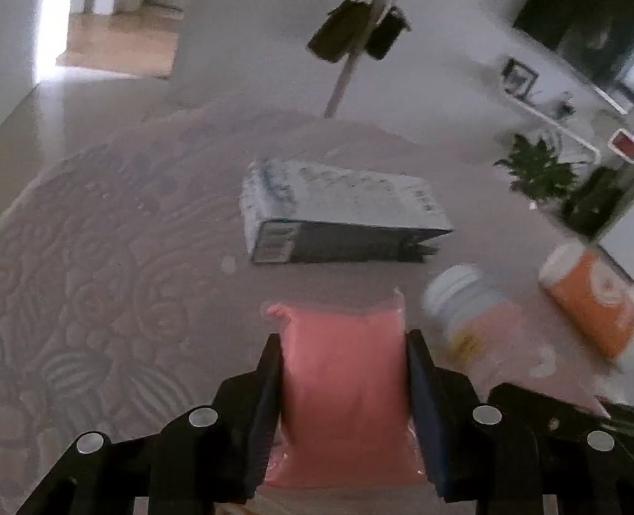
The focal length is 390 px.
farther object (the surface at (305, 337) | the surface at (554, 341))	surface at (554, 341)
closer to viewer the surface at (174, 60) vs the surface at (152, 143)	surface at (152, 143)
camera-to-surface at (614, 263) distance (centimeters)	211.2
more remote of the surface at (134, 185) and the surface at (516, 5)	surface at (516, 5)
